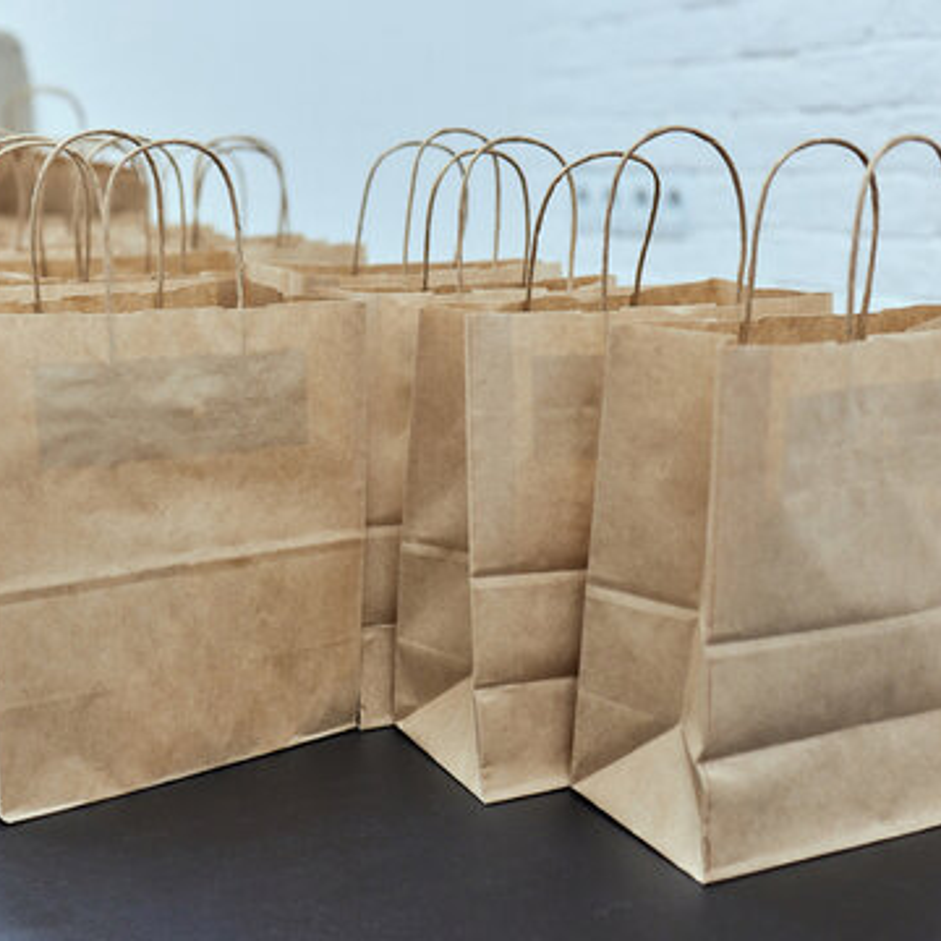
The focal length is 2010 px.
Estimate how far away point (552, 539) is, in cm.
112.0
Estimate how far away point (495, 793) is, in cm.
112.5
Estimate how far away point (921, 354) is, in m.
1.04
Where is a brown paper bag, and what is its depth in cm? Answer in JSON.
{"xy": [808, 584], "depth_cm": 103.9}
